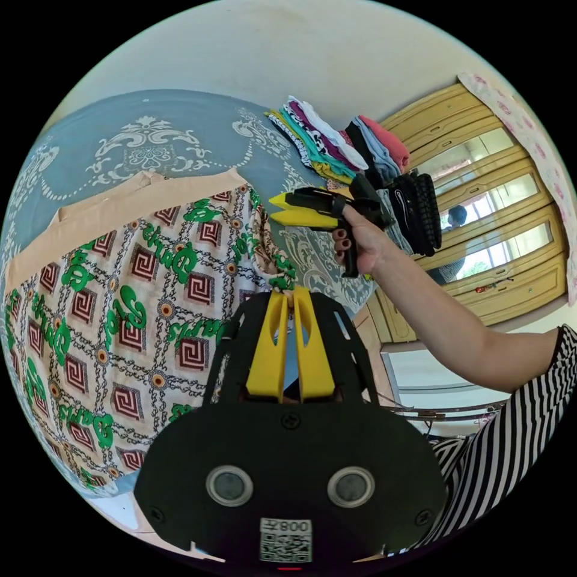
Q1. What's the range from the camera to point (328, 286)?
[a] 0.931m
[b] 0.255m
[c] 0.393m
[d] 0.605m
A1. c

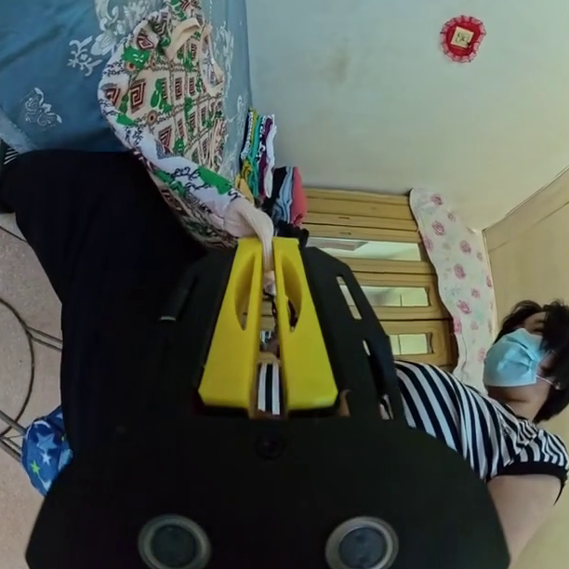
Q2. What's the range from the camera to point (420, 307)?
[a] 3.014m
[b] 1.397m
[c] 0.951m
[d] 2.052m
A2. d

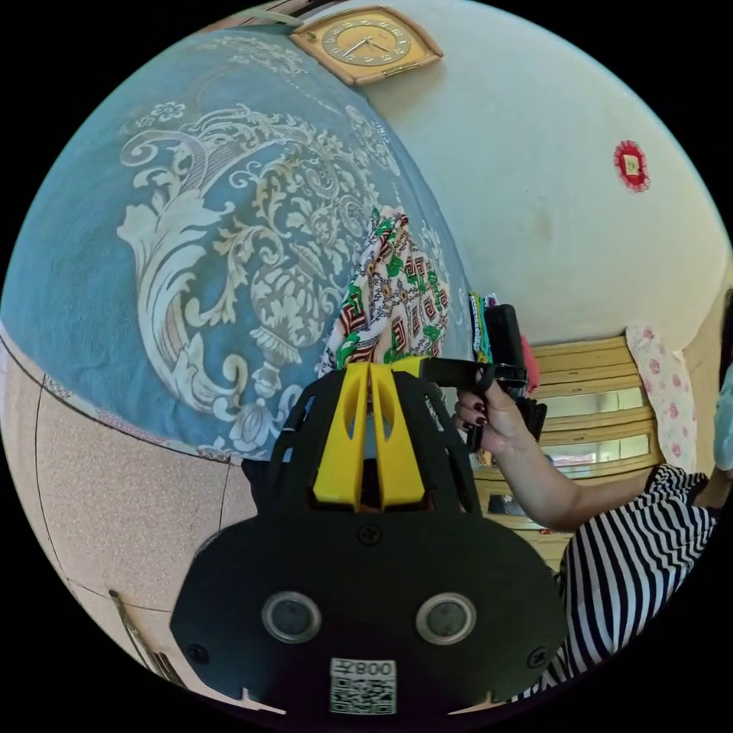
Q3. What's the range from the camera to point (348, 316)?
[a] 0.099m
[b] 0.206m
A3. b

